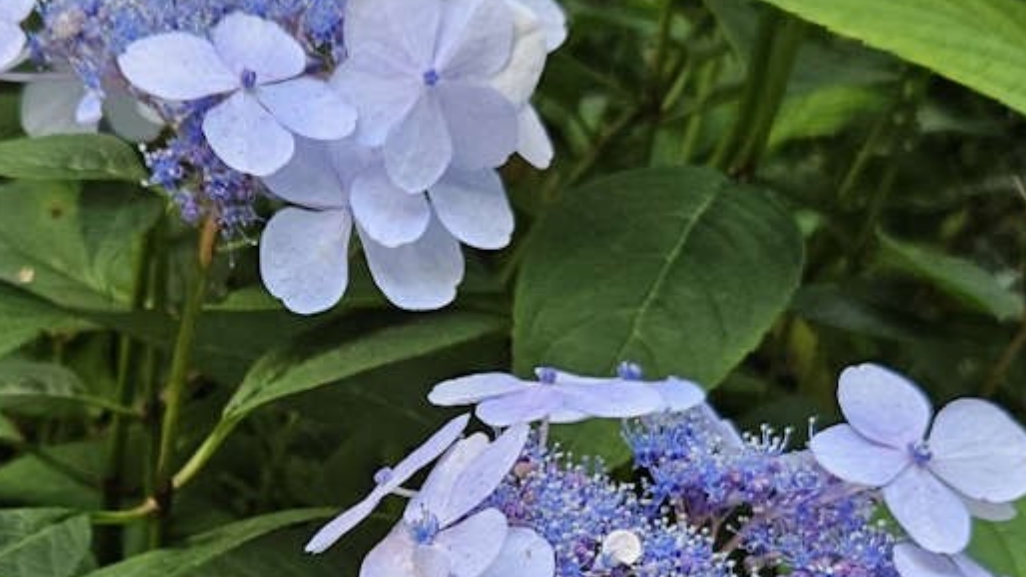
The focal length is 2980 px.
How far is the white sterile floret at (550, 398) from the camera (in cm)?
40.5
